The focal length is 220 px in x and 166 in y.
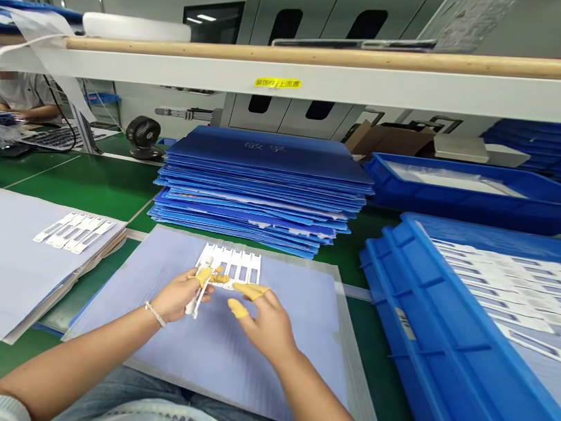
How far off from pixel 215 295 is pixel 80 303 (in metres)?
0.285

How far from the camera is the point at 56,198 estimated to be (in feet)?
2.472

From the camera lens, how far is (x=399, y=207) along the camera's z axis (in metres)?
1.086

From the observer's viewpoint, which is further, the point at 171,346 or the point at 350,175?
the point at 350,175

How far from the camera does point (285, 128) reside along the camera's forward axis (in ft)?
4.841

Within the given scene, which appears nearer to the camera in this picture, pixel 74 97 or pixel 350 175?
pixel 74 97

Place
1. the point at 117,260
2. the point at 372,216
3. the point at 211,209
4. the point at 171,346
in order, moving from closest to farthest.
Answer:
the point at 171,346, the point at 117,260, the point at 211,209, the point at 372,216

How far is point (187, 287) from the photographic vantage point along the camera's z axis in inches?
11.87

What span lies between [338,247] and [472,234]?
91.3cm

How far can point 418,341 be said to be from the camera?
1.576ft

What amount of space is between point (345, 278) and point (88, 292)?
1378 millimetres

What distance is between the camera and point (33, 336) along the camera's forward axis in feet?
1.875

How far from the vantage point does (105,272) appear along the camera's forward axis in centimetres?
38.9

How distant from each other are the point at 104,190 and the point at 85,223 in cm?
69.6

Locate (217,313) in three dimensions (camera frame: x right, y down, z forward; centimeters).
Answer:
(-11.7, 27.3, 41.4)

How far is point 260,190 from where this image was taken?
0.584 m

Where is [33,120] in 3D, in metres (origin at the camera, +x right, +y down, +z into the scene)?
(-1.520, -0.805, 0.923)

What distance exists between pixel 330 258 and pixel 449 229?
2.984ft

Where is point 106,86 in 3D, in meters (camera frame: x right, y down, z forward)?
(-2.121, -2.182, 2.248)

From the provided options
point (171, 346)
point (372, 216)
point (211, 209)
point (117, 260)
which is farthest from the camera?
point (372, 216)

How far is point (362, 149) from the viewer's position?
4.493 ft

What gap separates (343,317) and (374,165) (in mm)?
899

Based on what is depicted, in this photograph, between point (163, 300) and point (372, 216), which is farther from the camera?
point (372, 216)
